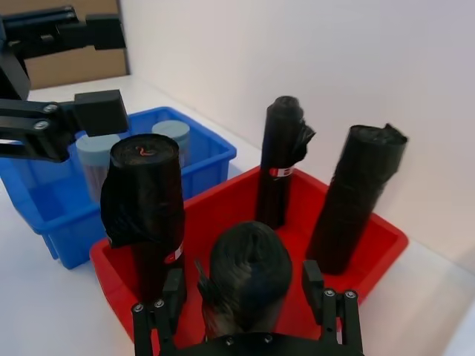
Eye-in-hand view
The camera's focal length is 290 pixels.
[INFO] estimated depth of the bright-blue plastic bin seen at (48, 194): 0.375 m
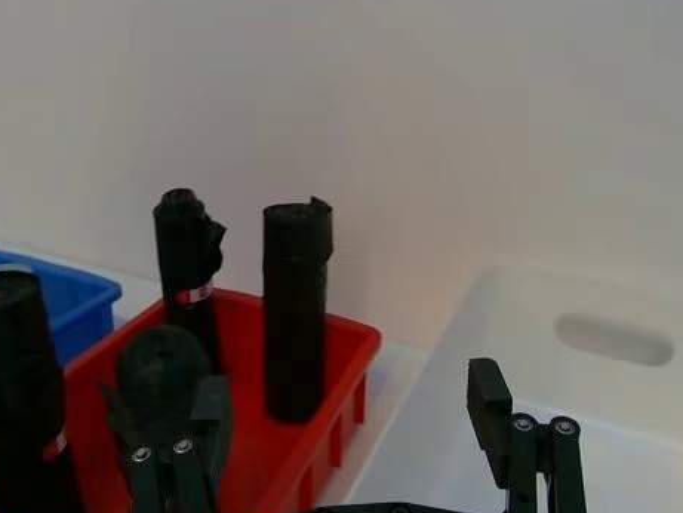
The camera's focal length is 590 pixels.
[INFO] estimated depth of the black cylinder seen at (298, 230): 0.377 m
